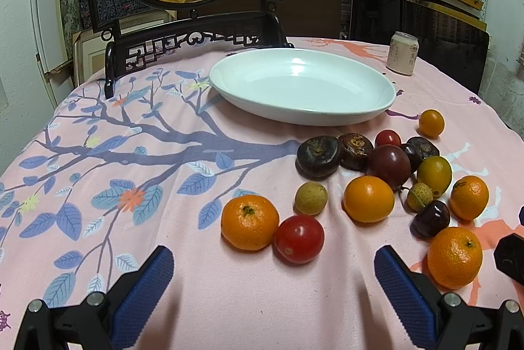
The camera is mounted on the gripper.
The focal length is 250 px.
the mandarin near (250, 222)/the white dish near (301, 85) farther from lens: The white dish.
the tomato near (299, 239) grip opening: 30 mm.
the pink table near (71, 162) camera range: 226 mm.
true width of the mandarin near (250, 222): 36 mm.
